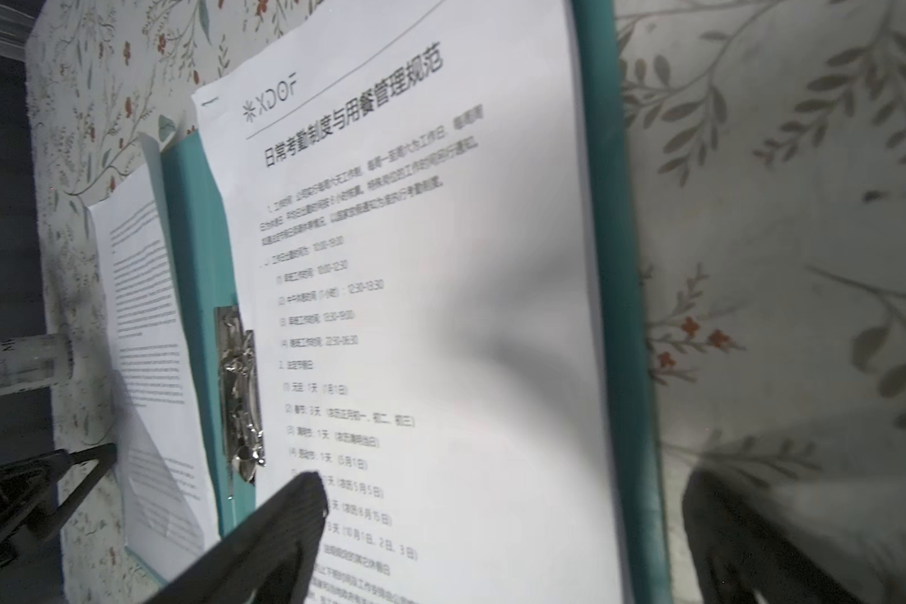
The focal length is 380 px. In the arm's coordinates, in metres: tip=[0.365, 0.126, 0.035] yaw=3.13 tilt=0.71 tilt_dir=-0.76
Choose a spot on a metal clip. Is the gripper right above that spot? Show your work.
Metal clip: at (240, 400)
Spot straight below the gripper: (544, 454)
Error right in the image ~ -0.190 m
Error up in the image ~ -0.014 m (measured in the arm's xy plane; from this camera angle, the point appears above the landing spot)
Image right, in the arm's axes = (cos(yaw), sin(yaw)) = (cos(3.13), sin(3.13)) = (-1.000, 0.012)
Image up, in the arm's axes = (-sin(yaw), cos(yaw)) = (-0.012, -1.000)
Move = error right * image right + error up * image up = -0.190 * (-1.000, 0.012) + (-0.014) * (-0.012, -1.000) = (0.190, 0.012) m
Target = tip + move = (0.365, 0.126) + (0.190, 0.012) = (0.555, 0.138) m
Distance to move = sqrt(0.190**2 + 0.012**2) = 0.190 m
Lined up (within 0.02 m)? 0.190 >= 0.02, so no
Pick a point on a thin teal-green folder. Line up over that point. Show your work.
Thin teal-green folder: at (202, 264)
Spot straight below the gripper: (544, 454)
Error right in the image ~ -0.236 m
Error up in the image ~ 0.058 m
Image right, in the arm's axes = (cos(yaw), sin(yaw)) = (cos(3.13), sin(3.13)) = (-1.000, 0.012)
Image up, in the arm's axes = (-sin(yaw), cos(yaw)) = (-0.012, -1.000)
Move = error right * image right + error up * image up = -0.236 * (-1.000, 0.012) + 0.058 * (-0.012, -1.000) = (0.235, -0.061) m
Target = tip + move = (0.365, 0.126) + (0.235, -0.061) = (0.600, 0.065) m
Distance to move = sqrt(0.235**2 + (-0.061)**2) = 0.243 m
Lined up before the move (within 0.02 m)? 0.243 >= 0.02, so no
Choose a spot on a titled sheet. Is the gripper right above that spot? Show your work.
Titled sheet: at (393, 136)
Spot straight below the gripper: (544, 454)
Error right in the image ~ -0.057 m
Error up in the image ~ 0.098 m
Image right, in the arm's axes = (cos(yaw), sin(yaw)) = (cos(3.13), sin(3.13)) = (-1.000, 0.012)
Image up, in the arm's axes = (-sin(yaw), cos(yaw)) = (-0.012, -1.000)
Move = error right * image right + error up * image up = -0.057 * (-1.000, 0.012) + 0.098 * (-0.012, -1.000) = (0.056, -0.099) m
Target = tip + move = (0.365, 0.126) + (0.056, -0.099) = (0.421, 0.027) m
Distance to move = sqrt(0.056**2 + (-0.099)**2) = 0.114 m
Lined up (within 0.02 m)? 0.114 >= 0.02, so no
